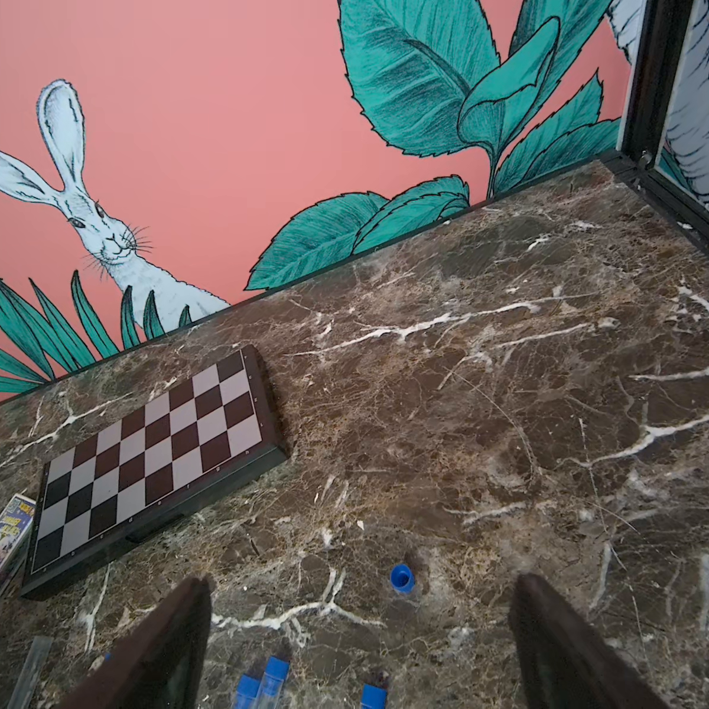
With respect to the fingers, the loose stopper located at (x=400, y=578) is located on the right.
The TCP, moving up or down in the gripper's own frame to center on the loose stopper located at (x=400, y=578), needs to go 7 in down.
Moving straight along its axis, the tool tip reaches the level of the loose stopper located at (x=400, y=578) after 5 in.
